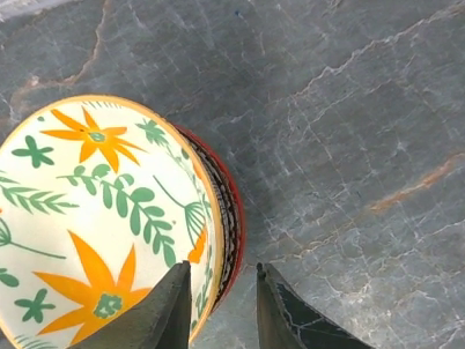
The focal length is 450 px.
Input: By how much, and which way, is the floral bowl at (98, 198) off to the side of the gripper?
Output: 6.5 centimetres left.
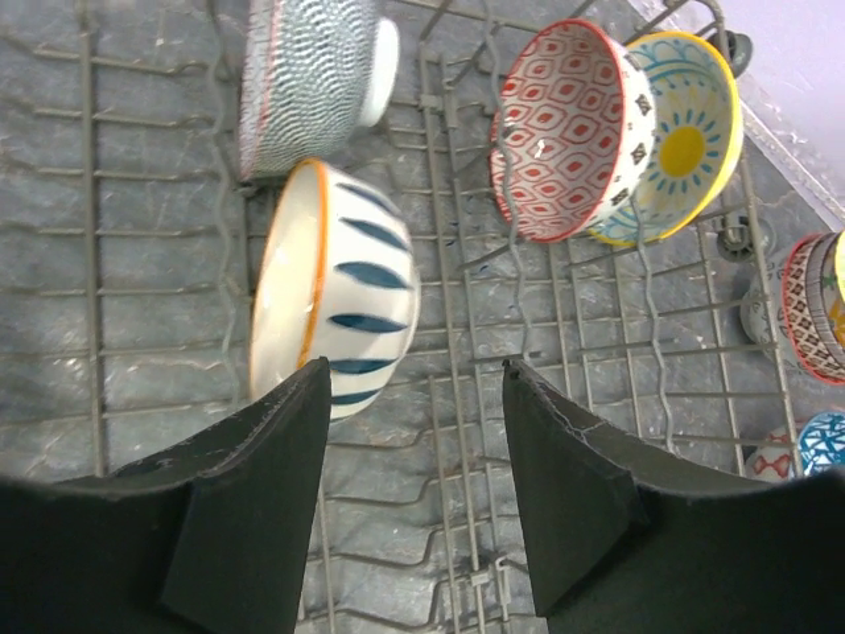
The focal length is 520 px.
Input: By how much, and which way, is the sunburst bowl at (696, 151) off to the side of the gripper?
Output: 17.5 centimetres right.
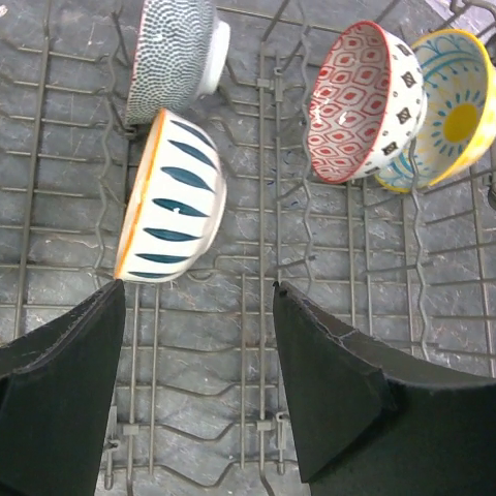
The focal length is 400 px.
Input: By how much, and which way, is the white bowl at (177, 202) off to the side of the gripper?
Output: 1.2 centimetres left.
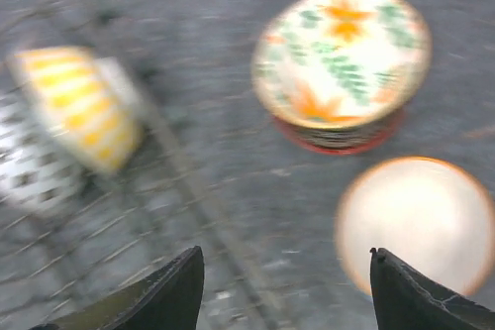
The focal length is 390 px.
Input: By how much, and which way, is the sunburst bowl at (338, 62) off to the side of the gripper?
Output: 4.3 centimetres right.
